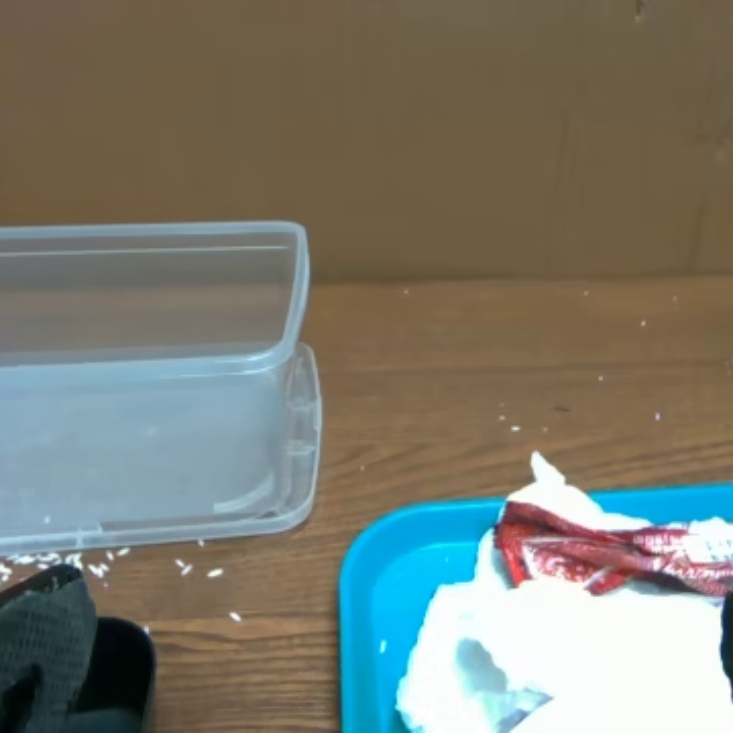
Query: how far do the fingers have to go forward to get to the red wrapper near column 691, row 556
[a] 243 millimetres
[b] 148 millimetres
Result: [b]
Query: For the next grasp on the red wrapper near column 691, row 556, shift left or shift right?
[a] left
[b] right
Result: [b]
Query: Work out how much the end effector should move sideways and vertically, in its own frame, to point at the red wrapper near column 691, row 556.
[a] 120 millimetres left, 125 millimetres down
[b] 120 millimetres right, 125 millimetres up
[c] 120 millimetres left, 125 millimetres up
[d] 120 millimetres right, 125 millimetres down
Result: [d]
